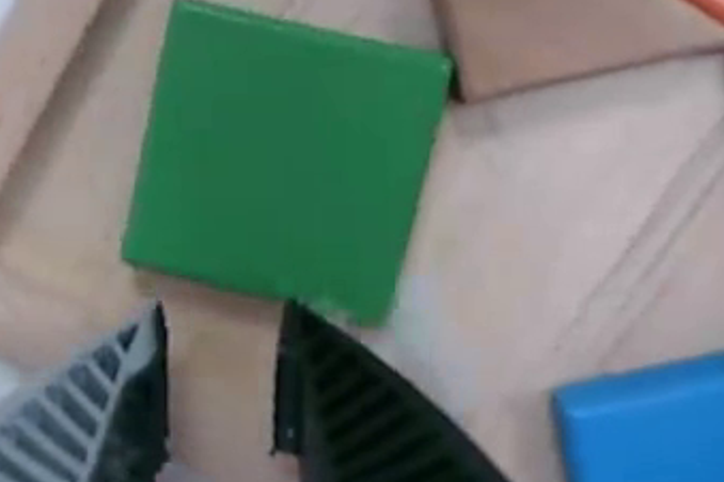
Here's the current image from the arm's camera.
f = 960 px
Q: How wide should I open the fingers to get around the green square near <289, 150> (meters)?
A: about 0.036 meters
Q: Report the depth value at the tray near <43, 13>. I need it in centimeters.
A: about 12.5 centimeters
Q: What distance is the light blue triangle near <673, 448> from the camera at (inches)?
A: about 4.9 inches
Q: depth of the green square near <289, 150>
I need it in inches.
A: about 4.9 inches
